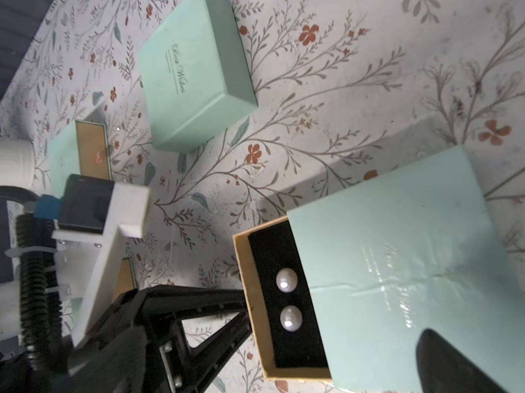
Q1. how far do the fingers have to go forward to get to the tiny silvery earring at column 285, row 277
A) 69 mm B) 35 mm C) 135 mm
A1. A

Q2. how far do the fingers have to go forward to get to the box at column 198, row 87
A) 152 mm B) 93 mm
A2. A

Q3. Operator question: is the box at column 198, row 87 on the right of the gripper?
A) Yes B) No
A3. B

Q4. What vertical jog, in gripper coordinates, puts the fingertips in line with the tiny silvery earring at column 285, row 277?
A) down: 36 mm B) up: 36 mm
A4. A

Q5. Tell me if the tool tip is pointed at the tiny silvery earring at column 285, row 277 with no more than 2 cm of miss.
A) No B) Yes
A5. A

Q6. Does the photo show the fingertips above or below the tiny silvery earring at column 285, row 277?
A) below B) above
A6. A

